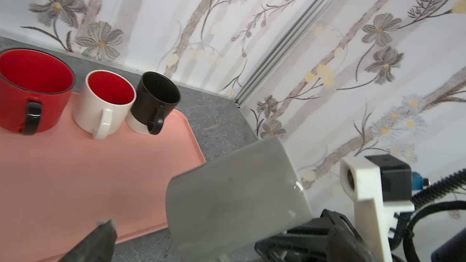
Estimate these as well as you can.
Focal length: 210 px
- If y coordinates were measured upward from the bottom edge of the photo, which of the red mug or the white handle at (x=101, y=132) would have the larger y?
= the red mug
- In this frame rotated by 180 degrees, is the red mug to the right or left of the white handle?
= right
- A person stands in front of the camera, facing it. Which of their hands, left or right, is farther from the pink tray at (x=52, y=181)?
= left
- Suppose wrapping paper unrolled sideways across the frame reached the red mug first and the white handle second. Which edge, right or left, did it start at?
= left
